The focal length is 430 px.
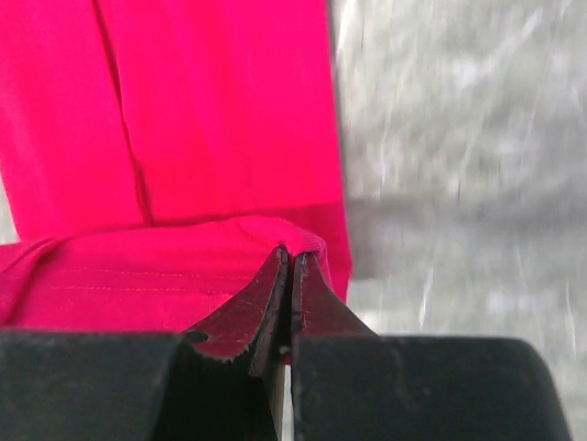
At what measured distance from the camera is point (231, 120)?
0.218 m

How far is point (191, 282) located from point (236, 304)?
0.455 ft

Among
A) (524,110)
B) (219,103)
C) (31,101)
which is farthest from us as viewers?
(31,101)

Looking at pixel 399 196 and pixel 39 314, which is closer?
pixel 399 196

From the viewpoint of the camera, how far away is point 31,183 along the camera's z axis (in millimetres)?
255

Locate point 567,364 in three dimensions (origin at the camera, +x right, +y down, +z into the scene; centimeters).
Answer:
(14.0, 7.4, 21.7)

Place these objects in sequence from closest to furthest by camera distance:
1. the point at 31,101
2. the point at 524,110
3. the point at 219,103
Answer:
1. the point at 524,110
2. the point at 219,103
3. the point at 31,101

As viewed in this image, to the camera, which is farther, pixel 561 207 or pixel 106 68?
pixel 106 68

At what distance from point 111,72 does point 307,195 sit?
124 mm

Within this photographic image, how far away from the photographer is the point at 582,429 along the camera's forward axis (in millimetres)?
224

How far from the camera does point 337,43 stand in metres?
0.206

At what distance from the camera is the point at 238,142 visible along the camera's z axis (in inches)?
8.67

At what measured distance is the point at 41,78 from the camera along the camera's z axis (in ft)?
0.782

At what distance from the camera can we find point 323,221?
0.729ft

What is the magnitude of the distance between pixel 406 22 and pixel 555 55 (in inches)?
2.67

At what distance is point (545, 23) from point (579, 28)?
1.4 centimetres

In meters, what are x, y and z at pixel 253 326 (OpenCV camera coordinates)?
(-0.007, 0.020, 0.082)

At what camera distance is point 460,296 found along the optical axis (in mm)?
222

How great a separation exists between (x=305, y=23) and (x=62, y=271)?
0.188 metres

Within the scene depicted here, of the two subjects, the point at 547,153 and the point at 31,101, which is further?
the point at 31,101

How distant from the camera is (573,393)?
0.722 feet

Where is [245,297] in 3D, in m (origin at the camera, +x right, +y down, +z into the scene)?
(-0.011, 0.017, 0.100)

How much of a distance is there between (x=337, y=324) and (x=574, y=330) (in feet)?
0.619
